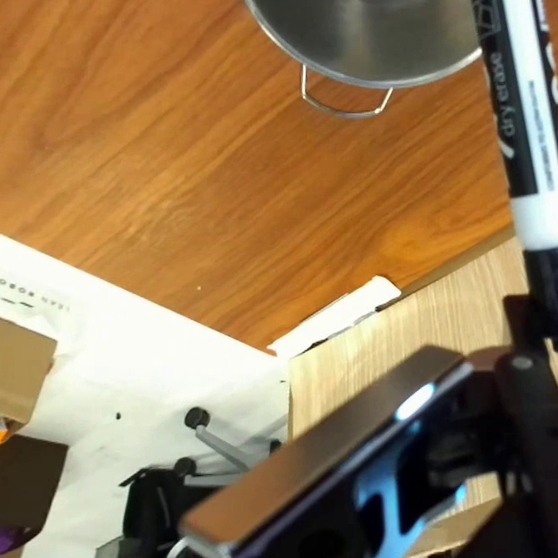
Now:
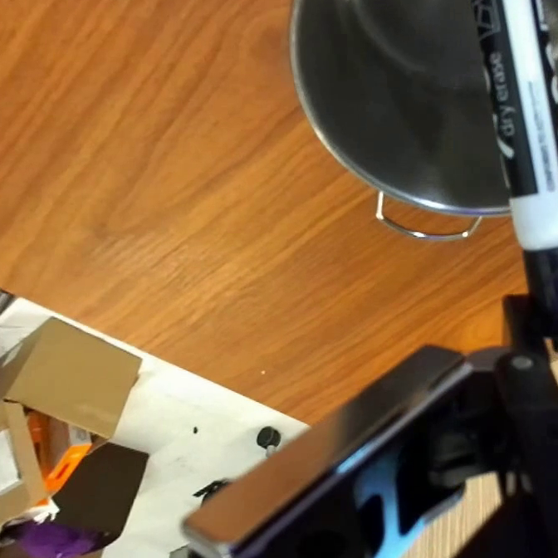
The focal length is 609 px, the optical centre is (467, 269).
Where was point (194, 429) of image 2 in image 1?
[117, 415]
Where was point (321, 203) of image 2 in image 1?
[249, 108]
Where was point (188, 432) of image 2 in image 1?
[111, 418]
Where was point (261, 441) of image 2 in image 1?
[189, 422]
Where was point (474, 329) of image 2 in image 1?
[392, 234]
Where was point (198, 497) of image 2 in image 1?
[124, 487]
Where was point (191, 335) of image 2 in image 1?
[128, 250]
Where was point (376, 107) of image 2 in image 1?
[296, 1]
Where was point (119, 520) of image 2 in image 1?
[40, 516]
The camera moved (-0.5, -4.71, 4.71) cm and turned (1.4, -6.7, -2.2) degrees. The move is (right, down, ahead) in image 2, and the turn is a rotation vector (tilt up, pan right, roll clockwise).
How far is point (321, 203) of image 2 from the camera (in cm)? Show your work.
Match in image 1: (249, 108)
Lens distortion: small
Corrected for the turn = (249, 108) rotated by (-1.4, 6.7, 2.2) degrees = (333, 122)
Shift in y = 122 - 203 = -81 px
Pixels from centre = 122 - 269 = -147 px
Depth = (focal length * move down - pixels from centre * move ahead) / shift = (609 * (-4.71) - (-147) * 4.71) / (-81) = (-2868.39 - (-692.37)) / (-81) = -2176.02 / (-81) = 26.9 cm
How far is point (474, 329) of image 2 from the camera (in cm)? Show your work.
Match in image 1: (392, 234)
Lens distortion: small
Corrected for the turn = (392, 234) rotated by (-1.4, 6.7, 2.2) degrees = (465, 248)
Shift in y = 248 - 329 = -81 px
Pixels from centre = 248 - 269 = -21 px
Depth = (focal length * move down - pixels from centre * move ahead) / shift = (609 * (-4.71) - (-21) * 4.71) / (-81) = (-2868.39 - (-98.91)) / (-81) = -2769.48 / (-81) = 34.2 cm
